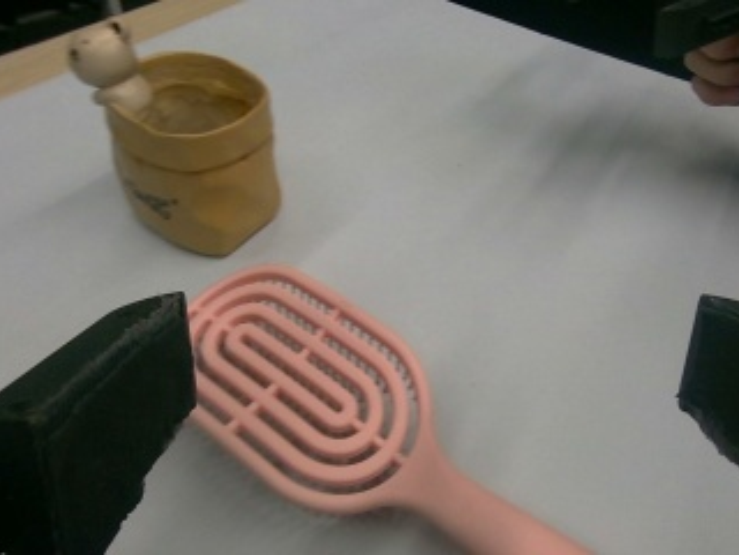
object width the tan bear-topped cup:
0.07 metres
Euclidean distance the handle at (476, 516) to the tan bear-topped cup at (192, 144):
0.19 metres
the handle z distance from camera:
0.18 metres
